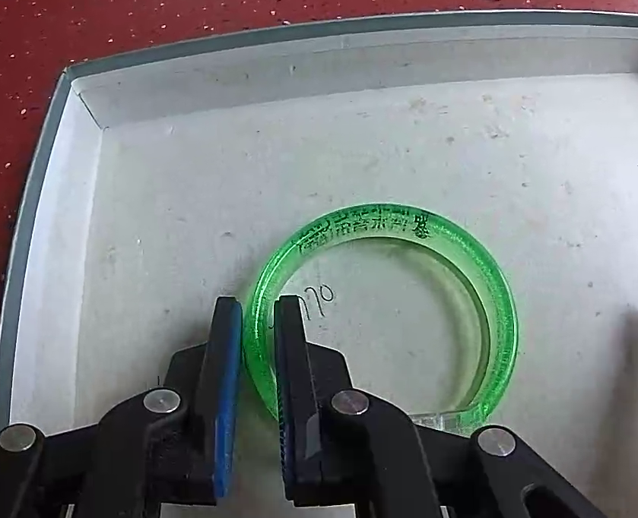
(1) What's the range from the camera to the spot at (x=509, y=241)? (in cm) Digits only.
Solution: 14.8
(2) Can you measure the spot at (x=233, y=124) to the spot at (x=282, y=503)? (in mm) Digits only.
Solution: 134
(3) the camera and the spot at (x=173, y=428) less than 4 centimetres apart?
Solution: no
